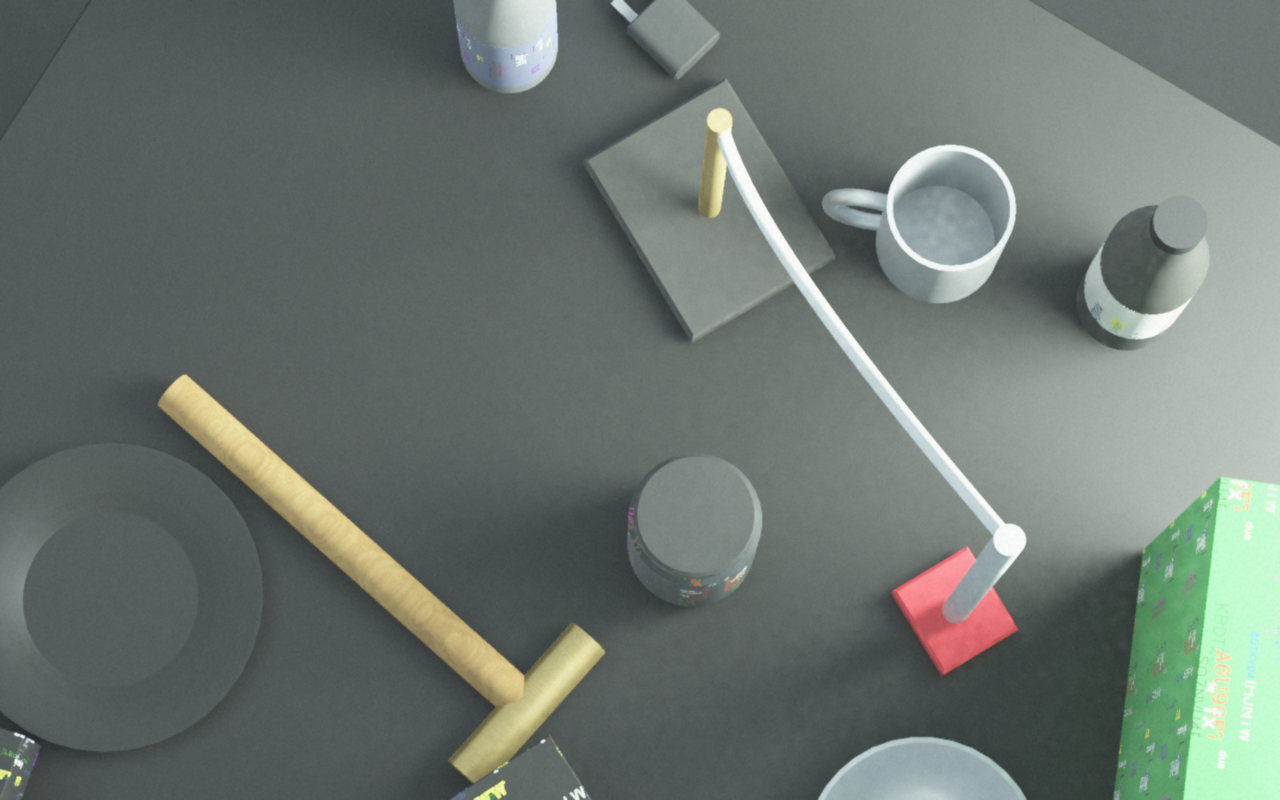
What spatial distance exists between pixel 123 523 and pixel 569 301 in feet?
0.985

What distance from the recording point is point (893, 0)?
241.4cm

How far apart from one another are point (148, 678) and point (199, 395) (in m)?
0.172

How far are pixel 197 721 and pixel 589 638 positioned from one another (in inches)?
9.45

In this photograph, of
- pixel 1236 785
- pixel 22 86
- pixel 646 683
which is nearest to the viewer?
pixel 1236 785

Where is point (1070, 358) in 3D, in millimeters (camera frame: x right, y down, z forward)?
(261, -25, 2378)

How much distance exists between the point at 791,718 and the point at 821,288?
26.2cm

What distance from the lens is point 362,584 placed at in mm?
2332

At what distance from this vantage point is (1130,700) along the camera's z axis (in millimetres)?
2317

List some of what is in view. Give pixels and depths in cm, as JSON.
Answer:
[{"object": "jar", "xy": [693, 529], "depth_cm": 222.9}, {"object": "mug", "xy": [936, 222], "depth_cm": 238.7}]

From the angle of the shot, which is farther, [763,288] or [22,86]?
[22,86]

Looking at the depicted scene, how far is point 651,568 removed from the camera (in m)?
2.245

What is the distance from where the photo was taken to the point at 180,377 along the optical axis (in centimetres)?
234.9

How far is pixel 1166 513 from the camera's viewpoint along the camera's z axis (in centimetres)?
236.2

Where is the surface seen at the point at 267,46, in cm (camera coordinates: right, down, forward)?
(-22.9, -21.7, 240.6)

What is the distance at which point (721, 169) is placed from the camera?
2.250 meters

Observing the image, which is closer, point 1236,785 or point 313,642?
point 1236,785

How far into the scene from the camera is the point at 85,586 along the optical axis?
7.695 ft
